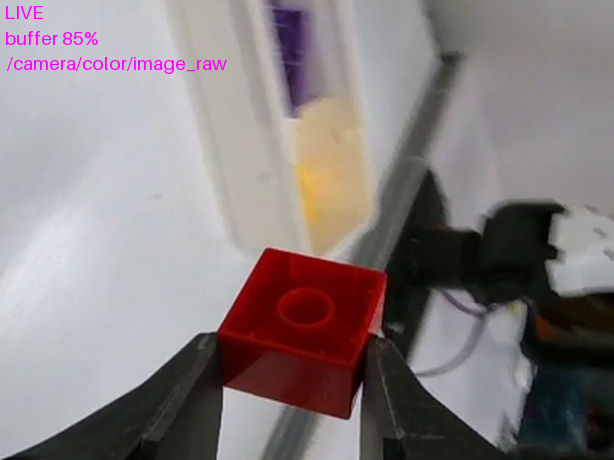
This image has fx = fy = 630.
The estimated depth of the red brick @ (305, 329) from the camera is 5.3 inches.
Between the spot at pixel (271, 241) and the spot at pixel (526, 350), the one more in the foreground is the spot at pixel (271, 241).
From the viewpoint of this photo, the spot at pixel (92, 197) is 12.4 inches away.
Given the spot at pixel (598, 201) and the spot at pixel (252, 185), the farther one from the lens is the spot at pixel (598, 201).
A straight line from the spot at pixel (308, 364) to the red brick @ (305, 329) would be 0.3 inches long.
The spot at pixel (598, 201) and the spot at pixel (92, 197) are 29.7 inches apart.
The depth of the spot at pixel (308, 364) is 5.1 inches.
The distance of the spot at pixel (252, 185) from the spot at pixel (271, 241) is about 1.4 inches.
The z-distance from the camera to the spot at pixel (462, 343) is 31.4 inches.
